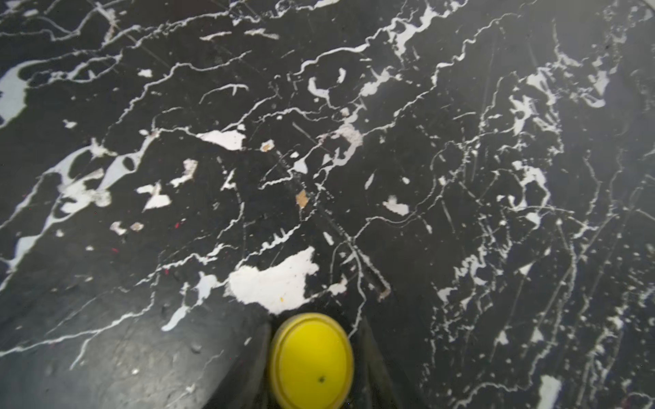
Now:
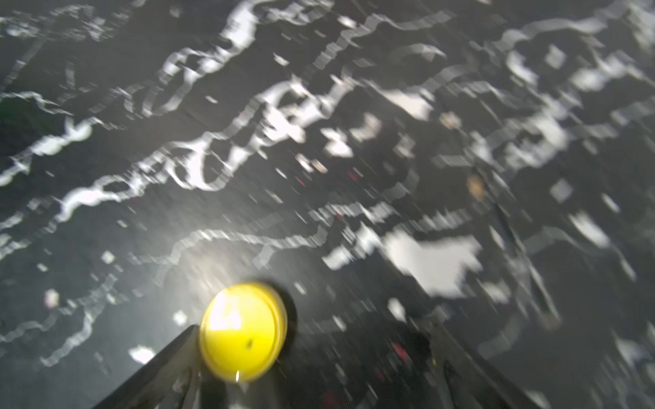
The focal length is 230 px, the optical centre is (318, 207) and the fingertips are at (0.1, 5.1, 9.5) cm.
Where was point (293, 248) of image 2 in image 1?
[114, 326]
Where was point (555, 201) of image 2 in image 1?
[364, 189]
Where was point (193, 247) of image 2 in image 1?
out of view
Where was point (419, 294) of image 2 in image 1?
[264, 316]
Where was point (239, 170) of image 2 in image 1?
[26, 261]
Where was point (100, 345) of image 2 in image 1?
out of view
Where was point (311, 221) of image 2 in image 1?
[133, 287]
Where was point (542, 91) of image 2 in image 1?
[339, 105]
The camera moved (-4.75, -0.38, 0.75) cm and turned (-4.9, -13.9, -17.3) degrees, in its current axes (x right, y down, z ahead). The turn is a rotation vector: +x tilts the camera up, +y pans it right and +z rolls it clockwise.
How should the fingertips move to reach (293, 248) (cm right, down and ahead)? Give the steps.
Same point in image 1: (114, 326)
Lens distortion: small
With the camera's turn undone = (114, 326) rotated by (4.9, 13.9, 17.3) degrees = (183, 240)
Disparity in x = 183 − 293 = -110 px
Pixels from centre = 183 − 318 = -135 px
Depth = (focal length × move right − pixels from centre × move ahead) ÷ disparity = (230 × (-4.75) − (-135) × 0.75) ÷ (-110) = (-1092.5 − (-101.25)) ÷ (-110) = -991.25 ÷ (-110) = 9.0 cm
Right of the camera = (x − centre x) × depth ÷ focal length = (293 − 318) × 9.0 ÷ 230 = -1.0 cm
Down from the camera = (y − centre y) × depth ÷ focal length = (248 − 207) × 9.0 ÷ 230 = 1.6 cm
From the fingertips = (right, down, depth) − fingertips = (-1.0, 1.6, 9.0) − (0.1, 5.1, 9.5) = (-1.1, -3.5, -0.5) cm
Between the fingers? no
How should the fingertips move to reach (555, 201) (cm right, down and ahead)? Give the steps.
Same point in image 1: (364, 189)
Lens distortion: small
With the camera's turn undone = (364, 189) rotated by (4.9, 13.9, 17.3) degrees = (433, 192)
Disparity in x = 433 − 555 = -122 px
Pixels from centre = 433 − 318 = 115 px
Depth = (focal length × move right − pixels from centre × move ahead) ÷ disparity = (230 × (-4.75) − 115 × 0.75) ÷ (-122) = (-1092.5 − 86.25) ÷ (-122) = -1178.75 ÷ (-122) = 9.7 cm
Right of the camera = (x − centre x) × depth ÷ focal length = (555 − 318) × 9.7 ÷ 230 = 10.0 cm
Down from the camera = (y − centre y) × depth ÷ focal length = (201 − 207) × 9.7 ÷ 230 = -0.3 cm
From the fingertips = (right, down, depth) − fingertips = (10.0, -0.3, 9.7) − (0.1, 5.1, 9.5) = (9.9, -5.4, 0.2) cm
Between the fingers? no
